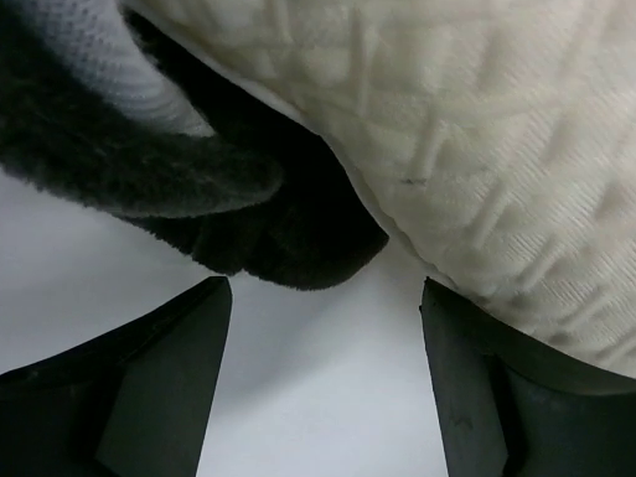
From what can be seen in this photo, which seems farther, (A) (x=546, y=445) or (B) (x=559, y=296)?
(B) (x=559, y=296)

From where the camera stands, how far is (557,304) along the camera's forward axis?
0.110 meters

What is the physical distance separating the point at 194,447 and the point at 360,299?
0.274 feet

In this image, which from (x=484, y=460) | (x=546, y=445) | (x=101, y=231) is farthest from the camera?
(x=101, y=231)

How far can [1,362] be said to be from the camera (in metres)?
0.156

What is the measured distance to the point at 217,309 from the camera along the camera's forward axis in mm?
141

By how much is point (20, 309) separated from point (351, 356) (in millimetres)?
116

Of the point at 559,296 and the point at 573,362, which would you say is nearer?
the point at 573,362

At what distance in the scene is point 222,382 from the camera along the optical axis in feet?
0.601

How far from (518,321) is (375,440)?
12.8 cm

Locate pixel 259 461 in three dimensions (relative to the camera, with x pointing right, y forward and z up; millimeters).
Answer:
(-25, 206, -94)

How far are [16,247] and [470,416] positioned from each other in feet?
0.431

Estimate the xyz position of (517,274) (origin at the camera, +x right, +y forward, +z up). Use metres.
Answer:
(0.045, 0.108, -0.008)

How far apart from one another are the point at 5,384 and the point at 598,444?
0.256ft

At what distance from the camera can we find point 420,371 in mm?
209

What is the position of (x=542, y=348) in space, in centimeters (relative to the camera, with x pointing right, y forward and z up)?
(4.1, 8.6, -2.0)

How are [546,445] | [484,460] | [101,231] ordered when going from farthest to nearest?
[101,231] > [484,460] > [546,445]

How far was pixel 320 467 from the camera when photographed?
218 mm

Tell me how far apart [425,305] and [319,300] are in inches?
1.92

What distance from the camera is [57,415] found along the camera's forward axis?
0.064 m

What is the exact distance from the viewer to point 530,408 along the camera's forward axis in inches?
2.48

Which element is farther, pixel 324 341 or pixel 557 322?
pixel 324 341

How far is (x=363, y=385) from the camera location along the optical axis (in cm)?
20.3
